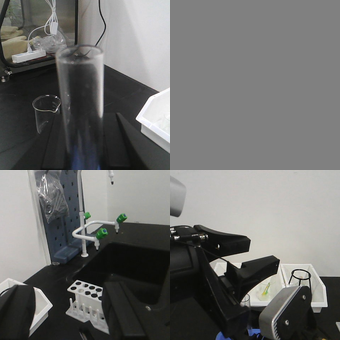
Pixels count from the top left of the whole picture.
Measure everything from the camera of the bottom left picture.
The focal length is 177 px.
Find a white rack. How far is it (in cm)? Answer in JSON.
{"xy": [86, 300], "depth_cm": 64.6}
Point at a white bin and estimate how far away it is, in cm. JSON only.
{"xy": [42, 305], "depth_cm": 68.6}
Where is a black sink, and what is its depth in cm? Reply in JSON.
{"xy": [137, 264], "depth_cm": 115.4}
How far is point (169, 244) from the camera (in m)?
1.112
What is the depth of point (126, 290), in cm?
10.8
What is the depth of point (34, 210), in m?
0.919
